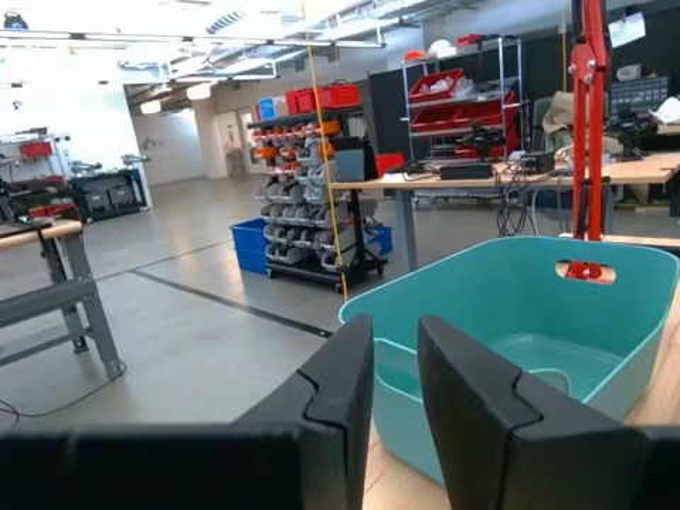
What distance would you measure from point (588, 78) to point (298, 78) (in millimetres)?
5941

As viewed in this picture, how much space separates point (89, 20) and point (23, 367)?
165.72 inches

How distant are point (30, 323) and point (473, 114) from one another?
4229 mm

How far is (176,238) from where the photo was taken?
5417 millimetres

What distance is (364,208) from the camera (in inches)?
129.27

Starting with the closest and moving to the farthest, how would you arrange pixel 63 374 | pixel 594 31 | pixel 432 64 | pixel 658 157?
pixel 594 31, pixel 658 157, pixel 63 374, pixel 432 64

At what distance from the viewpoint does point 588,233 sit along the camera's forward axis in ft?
1.684

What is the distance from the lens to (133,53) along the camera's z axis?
571.1 cm

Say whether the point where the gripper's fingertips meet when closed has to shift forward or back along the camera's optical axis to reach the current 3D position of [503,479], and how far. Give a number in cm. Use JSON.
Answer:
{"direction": "back", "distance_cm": 5.0}

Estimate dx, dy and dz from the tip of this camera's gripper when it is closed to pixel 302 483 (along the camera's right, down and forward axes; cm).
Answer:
(-1.7, -0.1, -7.0)

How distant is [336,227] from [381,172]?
447 mm

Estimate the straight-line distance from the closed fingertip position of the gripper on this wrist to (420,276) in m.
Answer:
0.341

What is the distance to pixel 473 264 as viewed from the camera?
493mm

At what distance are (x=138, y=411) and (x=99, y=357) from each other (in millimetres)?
792

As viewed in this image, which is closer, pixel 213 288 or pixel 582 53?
pixel 582 53

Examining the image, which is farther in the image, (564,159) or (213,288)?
(213,288)

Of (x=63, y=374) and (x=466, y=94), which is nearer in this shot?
(x=63, y=374)

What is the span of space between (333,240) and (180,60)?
405.3 cm

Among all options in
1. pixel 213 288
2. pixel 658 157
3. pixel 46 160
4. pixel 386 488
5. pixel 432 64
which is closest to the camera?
pixel 386 488

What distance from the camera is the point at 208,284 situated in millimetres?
3761

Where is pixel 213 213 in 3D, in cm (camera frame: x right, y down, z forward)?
(-164.3, -54.2, 602.9)

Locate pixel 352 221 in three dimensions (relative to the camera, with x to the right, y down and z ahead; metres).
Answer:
(0.086, -0.229, 3.183)

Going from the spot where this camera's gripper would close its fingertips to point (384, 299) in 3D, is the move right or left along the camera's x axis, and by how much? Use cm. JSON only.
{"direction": "right", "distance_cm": 2.7}

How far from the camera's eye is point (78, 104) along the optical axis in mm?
5709

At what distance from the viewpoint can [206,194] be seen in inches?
253.66

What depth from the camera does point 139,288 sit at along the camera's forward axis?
392.9 cm

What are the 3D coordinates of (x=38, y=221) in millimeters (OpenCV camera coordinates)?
(-1527, -169, 2363)
